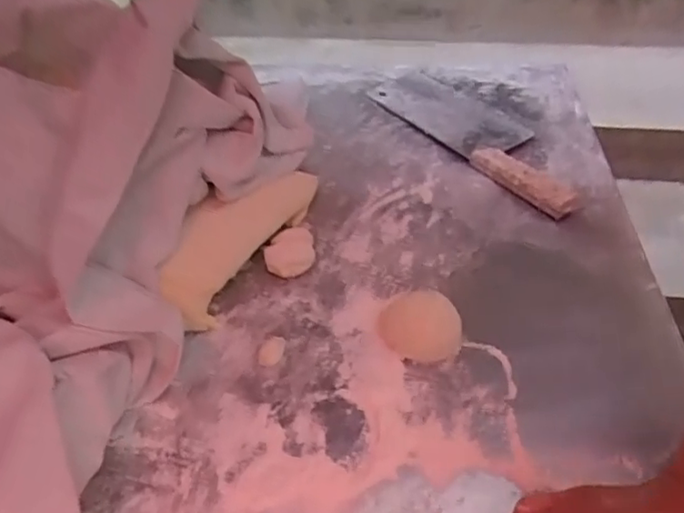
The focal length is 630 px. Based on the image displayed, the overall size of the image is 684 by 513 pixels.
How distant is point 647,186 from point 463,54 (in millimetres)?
628

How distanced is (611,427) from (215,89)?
0.434 metres

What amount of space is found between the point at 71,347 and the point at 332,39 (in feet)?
5.073

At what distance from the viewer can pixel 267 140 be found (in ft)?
2.086

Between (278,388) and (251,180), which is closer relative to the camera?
(278,388)

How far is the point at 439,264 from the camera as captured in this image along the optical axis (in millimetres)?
596

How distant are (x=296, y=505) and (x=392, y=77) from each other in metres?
0.541

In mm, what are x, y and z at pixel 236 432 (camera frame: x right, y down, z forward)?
(-81, 134, 482)

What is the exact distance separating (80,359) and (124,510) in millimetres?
111

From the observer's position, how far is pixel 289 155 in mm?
653

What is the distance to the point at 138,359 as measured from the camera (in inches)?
19.77

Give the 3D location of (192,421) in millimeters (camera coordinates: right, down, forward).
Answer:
(-117, 130, 495)

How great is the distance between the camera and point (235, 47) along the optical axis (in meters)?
1.902

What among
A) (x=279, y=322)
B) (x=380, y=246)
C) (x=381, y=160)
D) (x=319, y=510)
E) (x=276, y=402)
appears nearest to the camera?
(x=319, y=510)

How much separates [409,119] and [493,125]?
0.316 ft

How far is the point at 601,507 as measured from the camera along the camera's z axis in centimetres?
35.8

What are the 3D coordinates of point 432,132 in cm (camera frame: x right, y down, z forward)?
(10.4, -14.3, 72.6)

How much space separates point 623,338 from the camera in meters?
0.531

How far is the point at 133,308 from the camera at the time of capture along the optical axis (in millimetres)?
518

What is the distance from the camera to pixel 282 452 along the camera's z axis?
1.531 feet

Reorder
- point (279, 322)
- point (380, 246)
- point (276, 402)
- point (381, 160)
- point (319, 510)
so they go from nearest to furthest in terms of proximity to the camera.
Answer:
1. point (319, 510)
2. point (276, 402)
3. point (279, 322)
4. point (380, 246)
5. point (381, 160)

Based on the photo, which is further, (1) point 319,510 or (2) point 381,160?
(2) point 381,160

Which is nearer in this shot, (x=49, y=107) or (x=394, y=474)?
(x=394, y=474)
